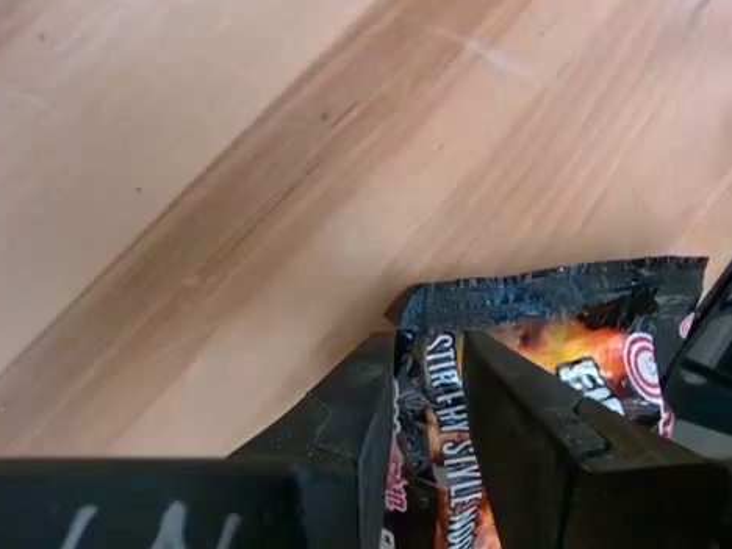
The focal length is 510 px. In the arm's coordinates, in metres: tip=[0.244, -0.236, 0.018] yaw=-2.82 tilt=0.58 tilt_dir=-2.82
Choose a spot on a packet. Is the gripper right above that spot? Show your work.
Packet: pixel (588, 316)
Where the gripper would land: (374, 323)
Gap right in the image ≈ 0.066 m
Gap up in the image ≈ -0.009 m
Image right, in the arm's axes = (cos(yaw), sin(yaw)) = (cos(-2.82), sin(-2.82)) = (-0.949, -0.316)
Image up, in the arm's axes = (-sin(yaw), cos(yaw)) = (0.316, -0.949)
Move = gap right · image right + gap up · image up = 0.066 · (-0.949, -0.316) + (-0.009) · (0.316, -0.949) = (-0.065, -0.012) m
New position = tip + move = (0.244, -0.236) + (-0.065, -0.012) = (0.179, -0.248) m
Distance to move = √((-0.065)² + (-0.012)²) = 0.066 m
Lined up (within 0.02 m)? 0.066 ≥ 0.02, so no
